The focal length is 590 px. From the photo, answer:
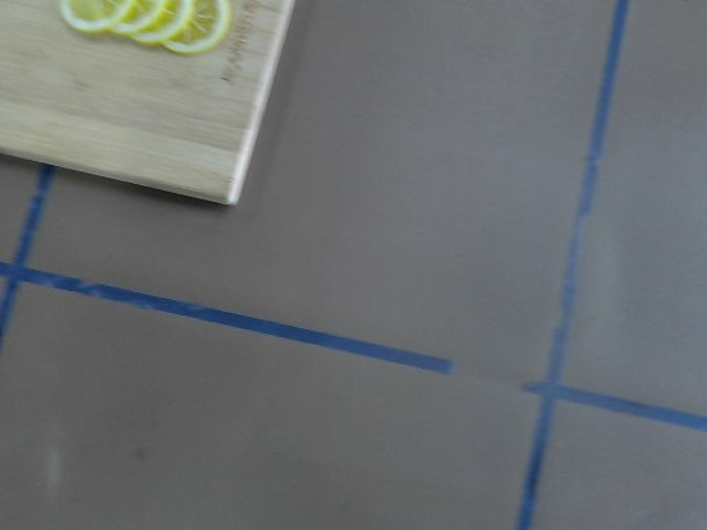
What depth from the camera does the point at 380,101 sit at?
45.6 centimetres

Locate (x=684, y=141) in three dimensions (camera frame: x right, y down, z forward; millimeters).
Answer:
(253, -95, 462)

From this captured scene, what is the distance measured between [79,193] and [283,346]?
19.0 centimetres

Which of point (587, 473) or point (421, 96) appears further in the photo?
point (421, 96)

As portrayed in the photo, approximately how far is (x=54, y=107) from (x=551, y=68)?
1.236 feet

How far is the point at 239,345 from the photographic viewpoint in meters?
0.42

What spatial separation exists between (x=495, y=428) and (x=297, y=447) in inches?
5.54

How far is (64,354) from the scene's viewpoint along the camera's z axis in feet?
1.36

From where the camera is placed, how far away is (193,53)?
0.44m

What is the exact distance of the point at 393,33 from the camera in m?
0.47

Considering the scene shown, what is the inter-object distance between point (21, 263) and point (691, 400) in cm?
49.5

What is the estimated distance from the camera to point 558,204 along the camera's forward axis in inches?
17.69

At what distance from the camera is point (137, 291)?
0.42 m

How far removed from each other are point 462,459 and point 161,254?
0.855 ft

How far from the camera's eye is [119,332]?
0.42 m

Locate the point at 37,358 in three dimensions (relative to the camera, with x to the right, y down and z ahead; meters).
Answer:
(-0.225, 0.067, 0.414)

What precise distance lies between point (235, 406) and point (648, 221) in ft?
1.09

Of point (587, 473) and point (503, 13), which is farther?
point (503, 13)

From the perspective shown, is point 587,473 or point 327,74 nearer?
point 587,473

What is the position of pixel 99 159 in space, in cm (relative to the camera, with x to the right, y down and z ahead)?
(-18.4, -7.7, 42.2)

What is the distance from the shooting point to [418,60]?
463 mm
